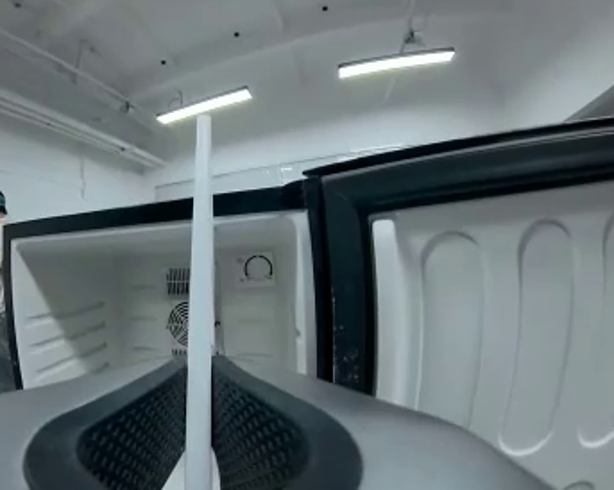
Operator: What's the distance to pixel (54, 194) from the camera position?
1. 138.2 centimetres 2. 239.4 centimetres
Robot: 2. 239.4 centimetres
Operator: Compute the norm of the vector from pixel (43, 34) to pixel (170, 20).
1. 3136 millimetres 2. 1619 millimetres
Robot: 2. 1619 millimetres
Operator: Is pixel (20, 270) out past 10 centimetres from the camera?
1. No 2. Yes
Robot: 2. Yes
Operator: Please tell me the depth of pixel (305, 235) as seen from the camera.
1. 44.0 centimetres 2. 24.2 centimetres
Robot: 2. 24.2 centimetres
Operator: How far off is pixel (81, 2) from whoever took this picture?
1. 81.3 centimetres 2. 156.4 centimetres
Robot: 2. 156.4 centimetres
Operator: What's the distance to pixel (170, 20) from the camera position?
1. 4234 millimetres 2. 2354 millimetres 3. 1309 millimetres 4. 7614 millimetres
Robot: 2. 2354 millimetres
